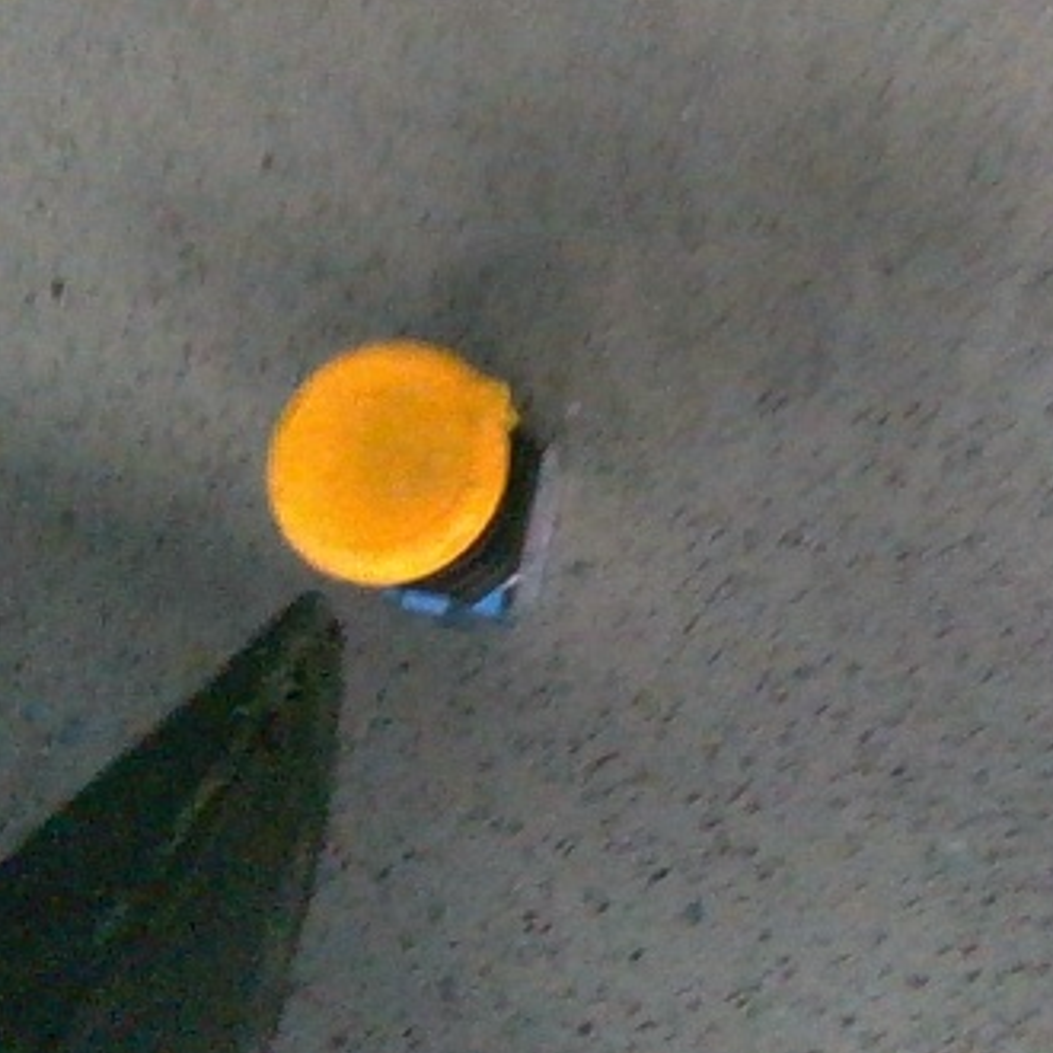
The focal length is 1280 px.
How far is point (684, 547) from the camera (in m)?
0.25
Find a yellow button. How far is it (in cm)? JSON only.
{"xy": [390, 454], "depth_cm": 18.7}
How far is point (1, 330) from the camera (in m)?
0.28
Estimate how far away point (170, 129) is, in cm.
29.1
